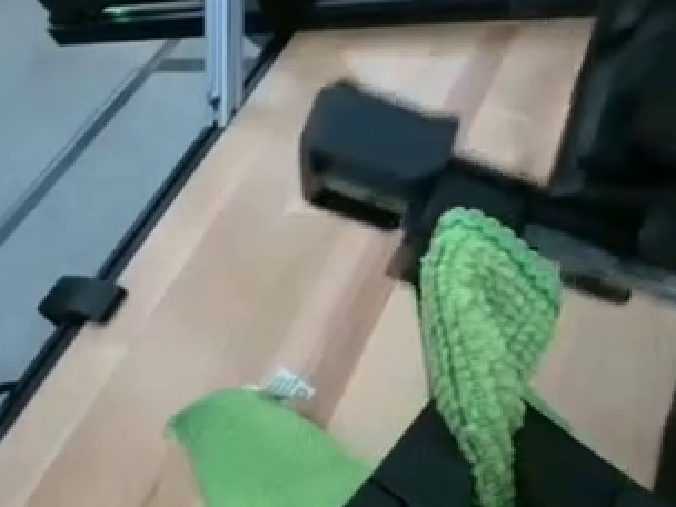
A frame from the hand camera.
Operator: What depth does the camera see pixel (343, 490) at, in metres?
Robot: Pixel (343, 490) sits about 0.293 metres away.
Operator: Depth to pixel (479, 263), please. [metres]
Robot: Around 0.096 metres.
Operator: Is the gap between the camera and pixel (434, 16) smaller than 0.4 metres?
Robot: No.
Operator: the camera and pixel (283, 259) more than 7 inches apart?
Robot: Yes.
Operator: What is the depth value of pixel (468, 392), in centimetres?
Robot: Depth: 8.7 centimetres.
